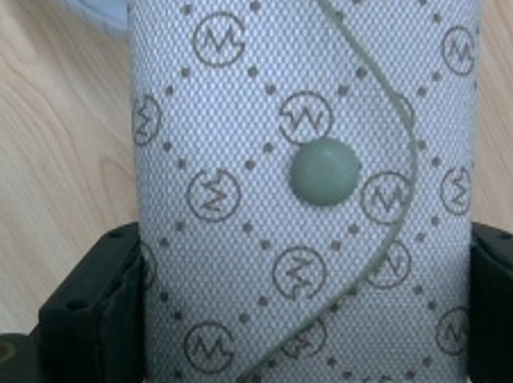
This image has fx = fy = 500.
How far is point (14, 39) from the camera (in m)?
0.222
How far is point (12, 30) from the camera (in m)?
0.222
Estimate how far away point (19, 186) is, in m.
0.223
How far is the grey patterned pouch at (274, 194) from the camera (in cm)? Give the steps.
Physical size ≈ 5.5 cm
Endpoints: (139, 194), (468, 194)
Size in the image = 468 − 139 = 329 px
Distance = focal length × physical size / size in the image = 500 × 5.5 / 329 = 8.4 cm
